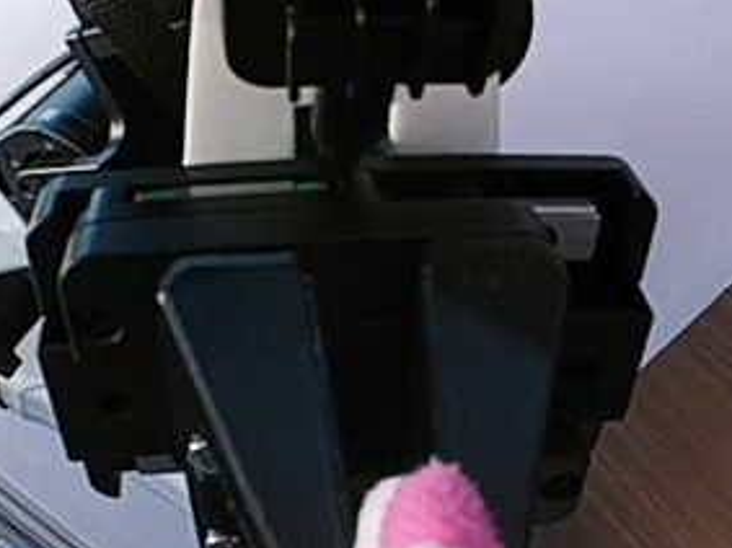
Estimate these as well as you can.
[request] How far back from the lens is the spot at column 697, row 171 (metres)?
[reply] It's roughly 0.614 metres from the lens.
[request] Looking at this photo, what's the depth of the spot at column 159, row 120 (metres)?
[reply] It's 0.230 metres away.
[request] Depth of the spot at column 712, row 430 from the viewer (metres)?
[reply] Around 0.514 metres.
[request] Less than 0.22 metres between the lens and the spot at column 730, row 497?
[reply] Nope.
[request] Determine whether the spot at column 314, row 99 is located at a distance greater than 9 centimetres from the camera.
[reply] Yep.
